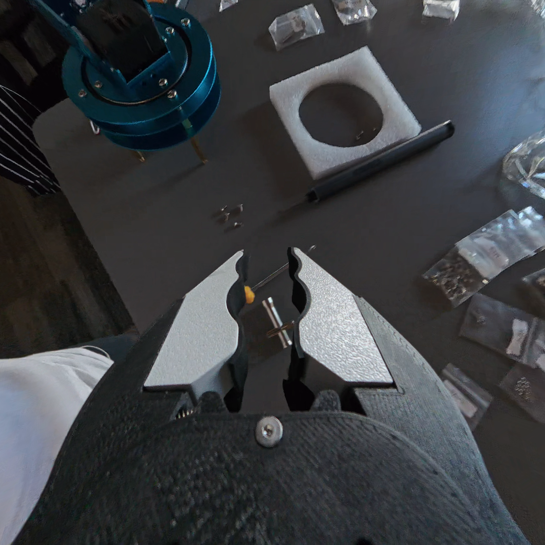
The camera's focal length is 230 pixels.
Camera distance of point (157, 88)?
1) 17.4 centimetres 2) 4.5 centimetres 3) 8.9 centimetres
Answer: 1)
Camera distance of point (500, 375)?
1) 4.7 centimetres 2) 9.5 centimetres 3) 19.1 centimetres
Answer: 3)
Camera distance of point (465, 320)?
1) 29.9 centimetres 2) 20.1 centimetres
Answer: 2)
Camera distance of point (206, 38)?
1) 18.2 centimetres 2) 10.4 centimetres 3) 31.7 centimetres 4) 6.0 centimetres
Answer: 1)
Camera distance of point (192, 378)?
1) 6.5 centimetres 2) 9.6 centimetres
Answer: 1)
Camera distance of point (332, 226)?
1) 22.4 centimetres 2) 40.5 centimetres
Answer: 1)
